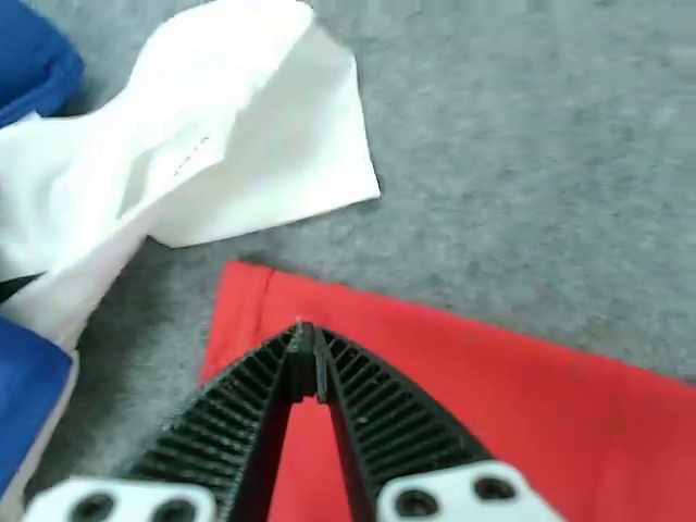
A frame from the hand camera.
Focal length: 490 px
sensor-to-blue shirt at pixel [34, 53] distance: 19.2cm
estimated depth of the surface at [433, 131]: 21.3cm
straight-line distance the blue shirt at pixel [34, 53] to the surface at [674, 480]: 30.5cm
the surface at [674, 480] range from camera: 19.9cm
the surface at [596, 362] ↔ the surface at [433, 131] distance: 11.8cm
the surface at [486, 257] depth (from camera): 20.8cm
